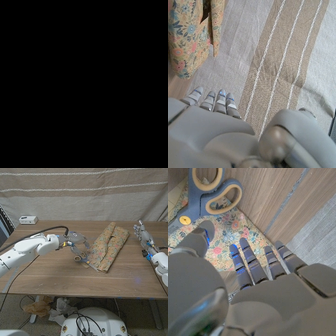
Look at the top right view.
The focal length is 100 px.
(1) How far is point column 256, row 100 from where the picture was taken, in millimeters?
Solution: 549
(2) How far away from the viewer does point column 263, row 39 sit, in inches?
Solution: 23.0
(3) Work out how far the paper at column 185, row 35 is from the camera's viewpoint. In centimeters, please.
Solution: 17.7
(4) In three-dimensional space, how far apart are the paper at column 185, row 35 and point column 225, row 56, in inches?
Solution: 13.5
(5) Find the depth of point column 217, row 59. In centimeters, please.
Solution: 50.3
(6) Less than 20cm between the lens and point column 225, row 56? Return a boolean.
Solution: False
